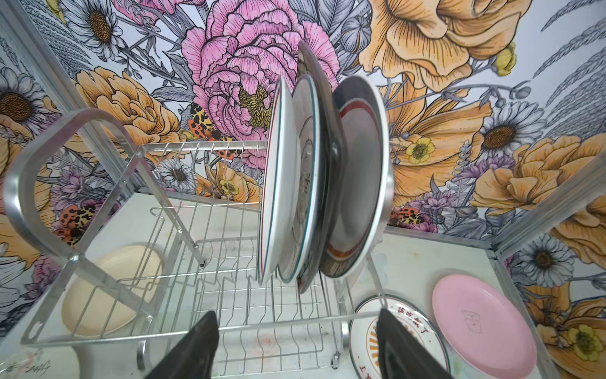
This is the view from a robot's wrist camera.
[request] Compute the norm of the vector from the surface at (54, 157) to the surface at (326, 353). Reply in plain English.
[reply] Close to 78.3 centimetres.
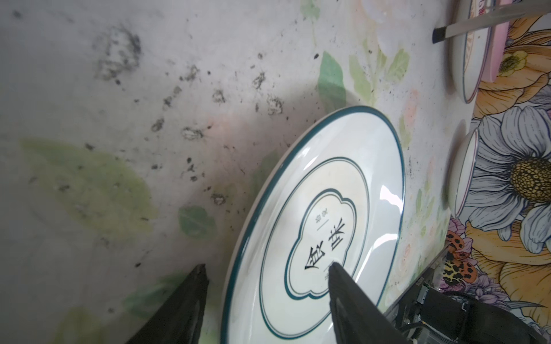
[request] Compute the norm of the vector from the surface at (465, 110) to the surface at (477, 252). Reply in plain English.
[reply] Close to 39.9 centimetres.
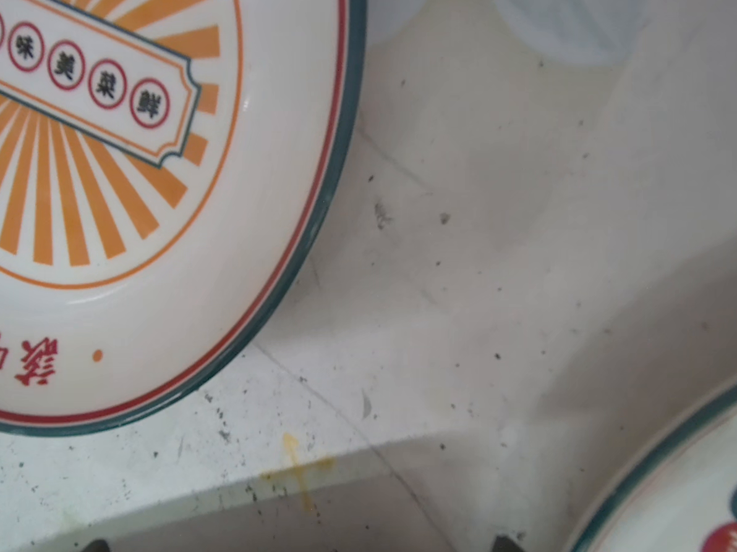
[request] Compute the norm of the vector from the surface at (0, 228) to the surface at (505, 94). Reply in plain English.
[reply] Close to 15.7 centimetres.
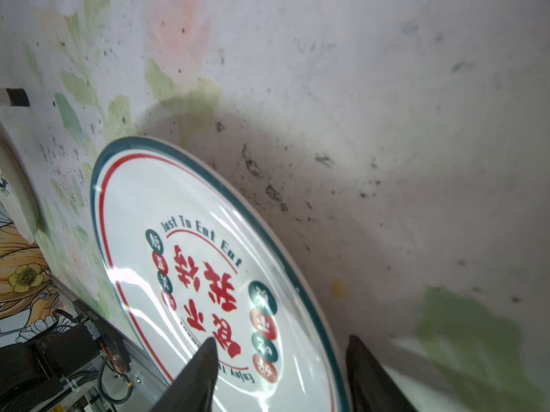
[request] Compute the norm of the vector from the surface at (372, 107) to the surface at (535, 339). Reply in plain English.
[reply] Close to 7.4 centimetres.
